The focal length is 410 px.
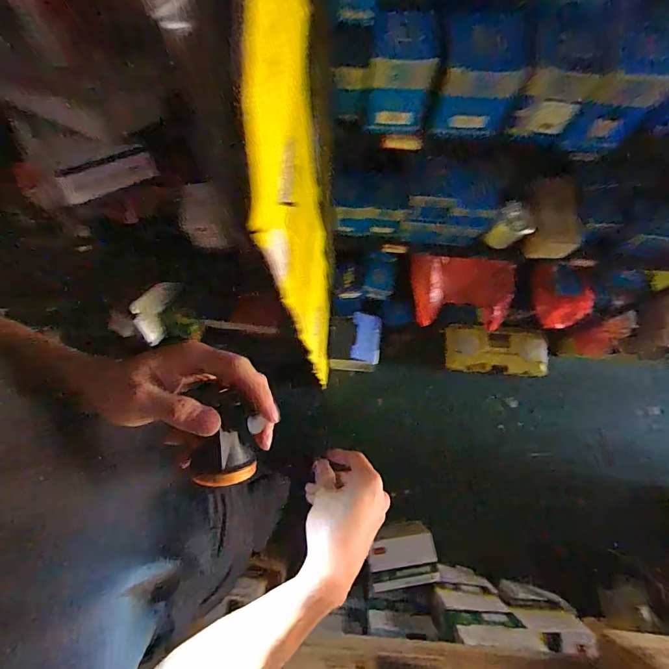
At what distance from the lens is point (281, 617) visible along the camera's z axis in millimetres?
393

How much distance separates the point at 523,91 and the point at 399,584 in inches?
54.67

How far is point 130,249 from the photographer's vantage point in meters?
0.621

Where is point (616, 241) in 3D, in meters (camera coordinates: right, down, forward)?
(0.625, -0.207, 0.900)

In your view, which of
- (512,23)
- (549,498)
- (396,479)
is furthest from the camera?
(396,479)

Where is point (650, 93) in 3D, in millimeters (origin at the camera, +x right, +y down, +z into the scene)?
(381, -290, 489)

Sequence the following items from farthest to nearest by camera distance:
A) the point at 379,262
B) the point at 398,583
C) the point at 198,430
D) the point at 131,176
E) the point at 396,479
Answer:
the point at 396,479, the point at 398,583, the point at 379,262, the point at 131,176, the point at 198,430

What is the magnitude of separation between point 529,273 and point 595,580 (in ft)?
3.517

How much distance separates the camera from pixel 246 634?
0.403 metres

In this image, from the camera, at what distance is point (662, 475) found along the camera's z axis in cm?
157.1

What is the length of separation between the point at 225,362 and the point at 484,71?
454 millimetres

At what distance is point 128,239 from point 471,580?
4.758 ft

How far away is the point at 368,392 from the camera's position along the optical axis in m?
1.968

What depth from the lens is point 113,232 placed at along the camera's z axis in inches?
23.37

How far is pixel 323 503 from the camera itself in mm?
440

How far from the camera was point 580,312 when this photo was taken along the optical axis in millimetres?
1223

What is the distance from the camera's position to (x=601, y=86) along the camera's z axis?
48.4 centimetres

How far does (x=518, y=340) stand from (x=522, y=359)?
0.075m

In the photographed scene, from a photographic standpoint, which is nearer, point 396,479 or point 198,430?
point 198,430

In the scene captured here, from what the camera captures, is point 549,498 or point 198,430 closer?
point 198,430

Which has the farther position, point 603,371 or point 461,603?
point 603,371

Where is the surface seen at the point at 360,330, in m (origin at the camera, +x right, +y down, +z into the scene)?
(0.092, -0.015, 1.449)

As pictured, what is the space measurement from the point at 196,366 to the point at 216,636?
12.08 inches
